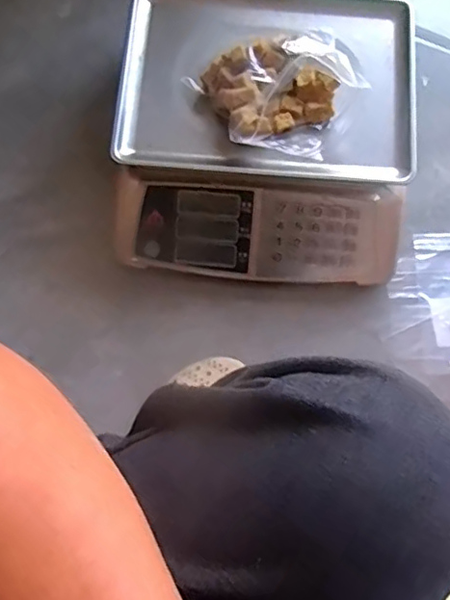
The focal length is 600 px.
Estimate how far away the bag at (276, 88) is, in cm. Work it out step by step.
Edges: (184, 84), (369, 84)
True size ≈ 20.2 cm
Size in the image = 369 - 184 = 185 px
Distance = focal length * true size / size in the image = 600 * 20.2 / 185 = 65.5 cm
